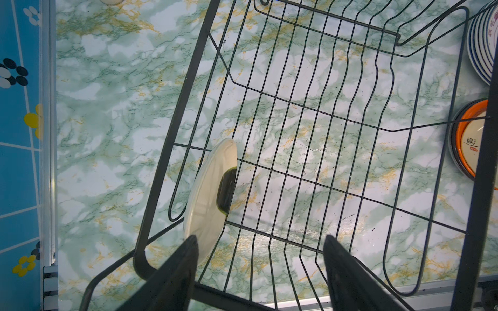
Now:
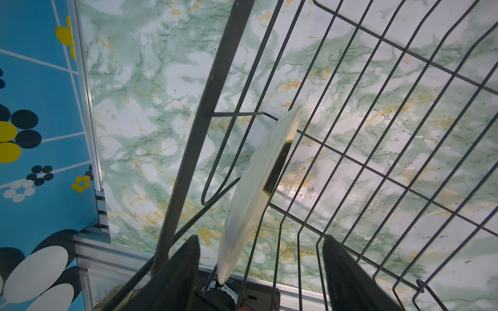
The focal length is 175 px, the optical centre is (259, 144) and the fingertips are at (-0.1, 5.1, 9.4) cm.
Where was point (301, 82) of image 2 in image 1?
[234, 127]
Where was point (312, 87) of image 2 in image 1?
[244, 130]
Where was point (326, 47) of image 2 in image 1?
[248, 105]
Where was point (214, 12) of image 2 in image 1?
[171, 92]
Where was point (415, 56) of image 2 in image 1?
[296, 104]
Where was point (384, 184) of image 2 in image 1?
[301, 185]
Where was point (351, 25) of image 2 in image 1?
[257, 92]
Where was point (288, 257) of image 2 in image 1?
[252, 273]
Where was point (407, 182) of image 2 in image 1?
[319, 181]
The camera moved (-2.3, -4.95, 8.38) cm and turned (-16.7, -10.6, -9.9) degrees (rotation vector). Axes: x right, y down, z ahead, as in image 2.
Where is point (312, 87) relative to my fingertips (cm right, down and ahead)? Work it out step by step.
Same point in image 1: (244, 130)
Lens distortion: small
With the camera's turn undone = (244, 130) rotated by (16.7, 10.6, 9.9) degrees = (284, 76)
Parallax in x = 284 − 312 = -28 px
Pixels from centre = 284 − 259 = 25 px
Depth = (focal length × move right − pixels from centre × move ahead) / parallax = (175 × (-2.3) − 25 × 8.38) / (-28) = (-402.5 − 209.5) / (-28) = -612 / (-28) = 21.9 cm
Right of the camera ≈ 6.5 cm
Down from the camera ≈ -6.7 cm
Offset = (right, down, depth) − fingertips = (6.5, -6.7, 21.9) − (-0.1, 5.1, 9.4) = (6.6, -11.8, 12.5) cm
Between the fingers? no
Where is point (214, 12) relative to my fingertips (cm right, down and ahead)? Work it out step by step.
Same point in image 1: (171, 92)
Lens distortion: small, but non-square pixels can throw off triangulation
Depth ≈ 22.2 cm
Right of the camera ≈ -5.8 cm
Down from the camera ≈ -15.7 cm
Offset = (right, down, depth) − fingertips = (-5.8, -15.7, 22.2) − (-0.1, 5.1, 9.4) = (-5.7, -20.8, 12.8) cm
Between the fingers? no
